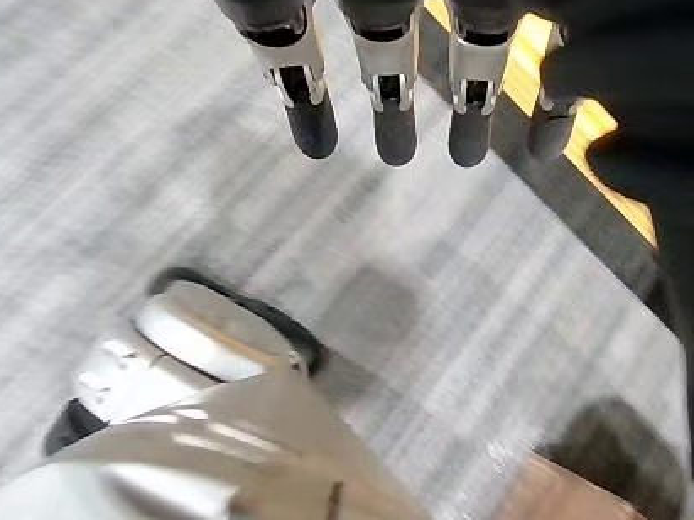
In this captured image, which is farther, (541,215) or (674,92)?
(541,215)

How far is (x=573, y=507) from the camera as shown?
498 millimetres

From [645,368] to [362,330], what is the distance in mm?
408

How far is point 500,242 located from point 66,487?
54.6cm

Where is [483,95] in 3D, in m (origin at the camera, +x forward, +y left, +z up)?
(0.162, -0.045, 0.055)

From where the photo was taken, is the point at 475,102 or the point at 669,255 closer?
the point at 669,255

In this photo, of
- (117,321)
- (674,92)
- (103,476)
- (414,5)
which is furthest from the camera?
(117,321)

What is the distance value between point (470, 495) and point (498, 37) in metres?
0.589

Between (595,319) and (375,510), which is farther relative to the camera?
(595,319)

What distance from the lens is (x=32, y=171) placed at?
539 mm

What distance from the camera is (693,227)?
0.180ft

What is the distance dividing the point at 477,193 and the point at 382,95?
0.488 meters

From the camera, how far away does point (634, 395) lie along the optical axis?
65.2 cm

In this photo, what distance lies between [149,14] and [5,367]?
37.2 centimetres

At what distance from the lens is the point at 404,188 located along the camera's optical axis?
1.972 feet

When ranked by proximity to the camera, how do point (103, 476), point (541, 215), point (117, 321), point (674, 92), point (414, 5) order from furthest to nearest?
point (541, 215) > point (117, 321) > point (103, 476) > point (414, 5) > point (674, 92)

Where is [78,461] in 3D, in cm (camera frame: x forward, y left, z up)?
(16.9, 7.9, -6.0)

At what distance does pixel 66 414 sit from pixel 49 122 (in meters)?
0.277

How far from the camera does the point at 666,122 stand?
5.3cm

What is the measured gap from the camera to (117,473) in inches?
6.27

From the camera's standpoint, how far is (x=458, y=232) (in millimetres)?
612

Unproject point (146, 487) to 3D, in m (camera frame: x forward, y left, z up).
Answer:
(0.156, 0.055, -0.063)

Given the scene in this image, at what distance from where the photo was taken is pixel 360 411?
582 millimetres
